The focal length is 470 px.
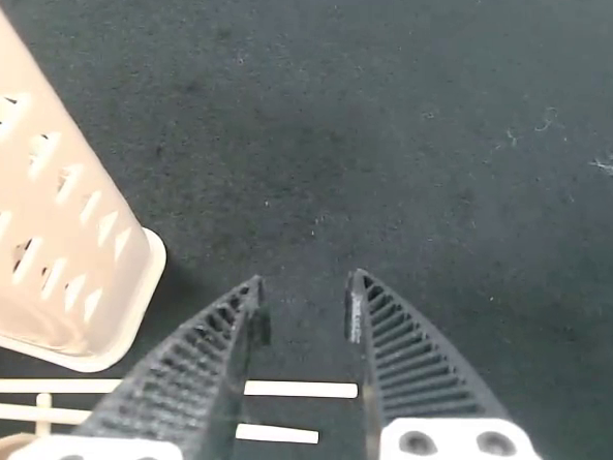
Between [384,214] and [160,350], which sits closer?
[160,350]

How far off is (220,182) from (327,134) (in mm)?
64

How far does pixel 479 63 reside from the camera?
275 millimetres

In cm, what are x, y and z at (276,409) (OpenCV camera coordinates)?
(-1.3, 7.7, 20.3)

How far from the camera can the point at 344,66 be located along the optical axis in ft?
0.903

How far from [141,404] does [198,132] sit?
0.634 feet

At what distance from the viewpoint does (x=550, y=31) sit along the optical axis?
0.283 m

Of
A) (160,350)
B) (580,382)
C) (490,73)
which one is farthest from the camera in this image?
(490,73)

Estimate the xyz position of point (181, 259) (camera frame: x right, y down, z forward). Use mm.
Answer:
(-61, 15, 229)

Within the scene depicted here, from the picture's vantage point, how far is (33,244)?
5.31 inches

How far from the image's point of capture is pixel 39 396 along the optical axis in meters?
0.203

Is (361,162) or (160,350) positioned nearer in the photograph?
(160,350)

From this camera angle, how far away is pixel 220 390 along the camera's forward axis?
9.4 centimetres

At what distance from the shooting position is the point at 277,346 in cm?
21.3

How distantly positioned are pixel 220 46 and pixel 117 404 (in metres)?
0.242

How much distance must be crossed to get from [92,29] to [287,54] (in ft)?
0.399

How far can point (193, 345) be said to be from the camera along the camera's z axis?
10.4 centimetres
